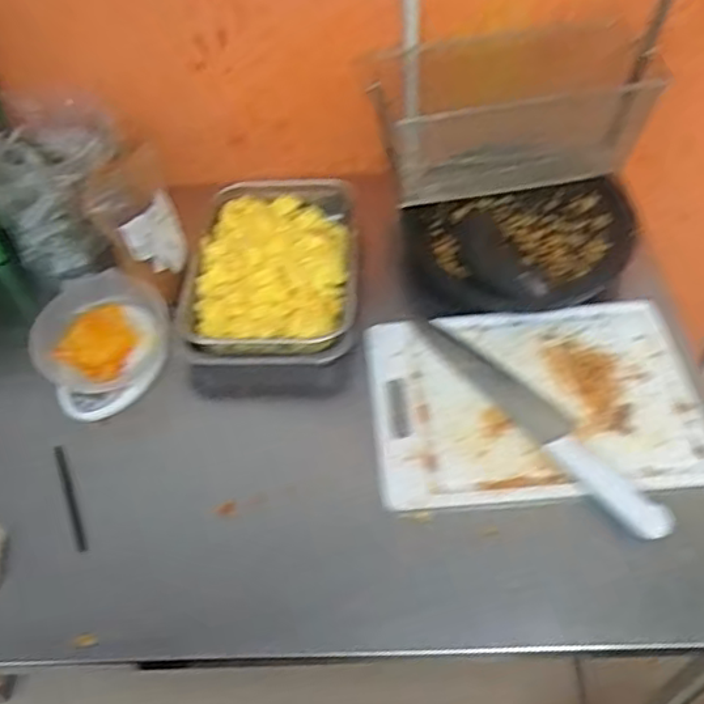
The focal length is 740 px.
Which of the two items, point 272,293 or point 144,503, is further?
point 272,293

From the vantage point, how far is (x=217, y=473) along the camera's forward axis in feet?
2.59

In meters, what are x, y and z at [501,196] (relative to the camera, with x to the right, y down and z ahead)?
(0.194, -0.201, 0.954)

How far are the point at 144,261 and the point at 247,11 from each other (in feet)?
1.10

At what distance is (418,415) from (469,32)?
0.50 m

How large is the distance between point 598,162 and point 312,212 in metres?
0.38

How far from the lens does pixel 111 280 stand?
2.873 feet

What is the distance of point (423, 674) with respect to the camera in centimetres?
130.8

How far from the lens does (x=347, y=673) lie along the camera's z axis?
1.32 m

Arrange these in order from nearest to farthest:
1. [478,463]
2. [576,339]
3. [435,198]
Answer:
[478,463] < [576,339] < [435,198]

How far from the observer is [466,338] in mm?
864

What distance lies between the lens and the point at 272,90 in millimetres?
996

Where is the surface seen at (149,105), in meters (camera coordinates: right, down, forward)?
(-0.301, -0.367, 1.081)

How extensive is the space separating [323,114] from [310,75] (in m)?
0.06

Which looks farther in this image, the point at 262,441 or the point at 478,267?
the point at 478,267

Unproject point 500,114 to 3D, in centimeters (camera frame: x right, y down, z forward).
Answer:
(16.9, -27.0, 83.4)

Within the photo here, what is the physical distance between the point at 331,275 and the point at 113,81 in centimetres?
48.5

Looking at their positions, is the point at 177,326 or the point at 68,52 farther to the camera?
the point at 68,52

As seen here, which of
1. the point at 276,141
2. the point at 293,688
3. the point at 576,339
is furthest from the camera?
the point at 293,688

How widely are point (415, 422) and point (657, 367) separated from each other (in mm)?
275

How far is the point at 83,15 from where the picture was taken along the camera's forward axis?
953 mm

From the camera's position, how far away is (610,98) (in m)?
0.86

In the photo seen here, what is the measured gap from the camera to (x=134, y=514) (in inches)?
29.85
